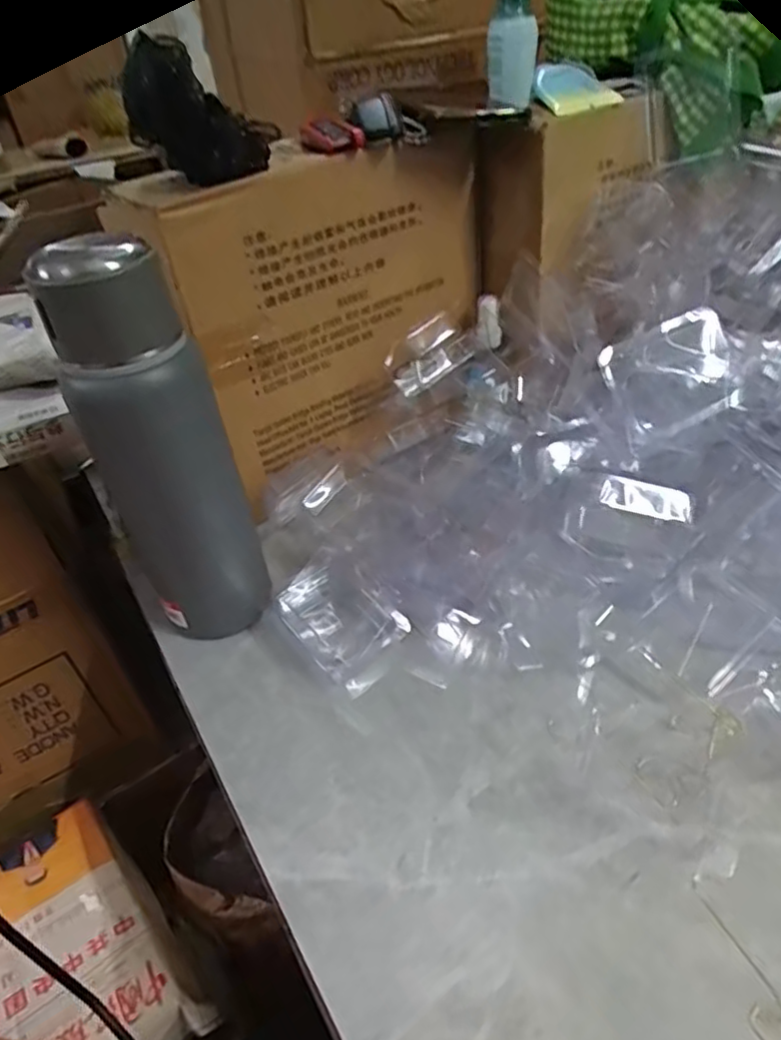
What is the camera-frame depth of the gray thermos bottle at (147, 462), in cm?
41.1
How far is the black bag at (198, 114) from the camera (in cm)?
41.7
